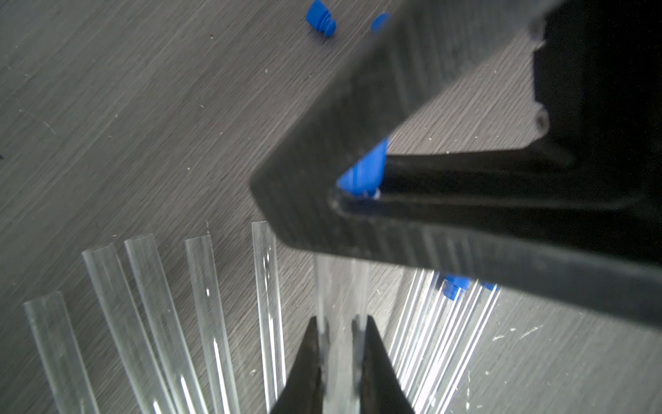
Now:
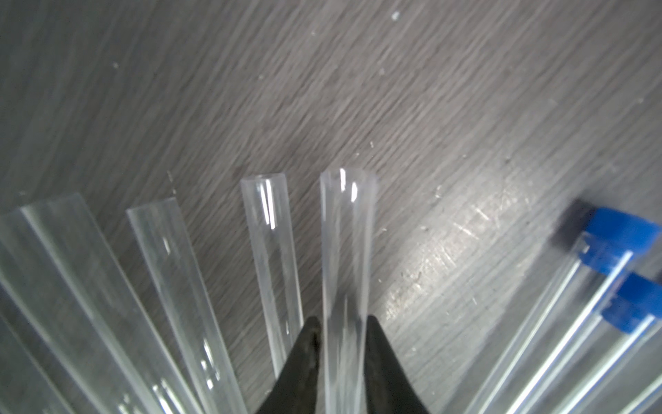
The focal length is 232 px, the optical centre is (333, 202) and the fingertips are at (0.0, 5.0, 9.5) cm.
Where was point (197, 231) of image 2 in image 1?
[218, 255]
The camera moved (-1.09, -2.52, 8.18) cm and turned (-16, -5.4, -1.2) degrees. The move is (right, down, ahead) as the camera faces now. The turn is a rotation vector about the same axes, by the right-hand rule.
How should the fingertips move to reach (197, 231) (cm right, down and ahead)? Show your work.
Same point in image 1: (218, 255)
Lens distortion: small
Without the rotation = (218, 255) rotated by (16, 5.4, 1.2) degrees = (246, 186)
Shift in x = 246 - 197 = 49 px
Pixels from centre = 246 - 333 = -87 px
Depth = (focal length * move right - pixels from centre * move ahead) / shift = (232 * (-1.09) - (-87) * 8.18) / 49 = (-252.88 - (-711.66)) / 49 = 458.78 / 49 = 9.4 cm
Right of the camera = (x - centre x) * depth / focal length = (197 - 333) * 9.4 / 232 = -5.5 cm
Down from the camera = (y - centre y) * depth / focal length = (231 - 202) * 9.4 / 232 = 1.2 cm
From the fingertips = (right, down, depth) - fingertips = (-5.5, 1.2, 9.4) - (0.0, 5.0, 9.5) = (-5.5, -3.8, -0.1) cm
Is that point where the fingertips would close? no
